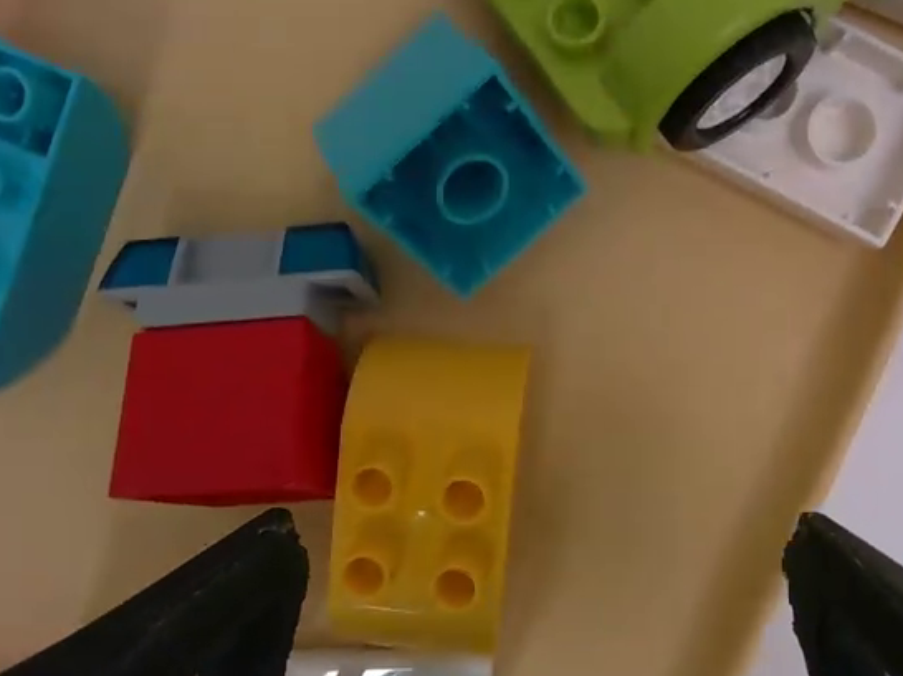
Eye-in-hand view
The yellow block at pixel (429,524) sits 3 centimeters from the gripper's fingertips.
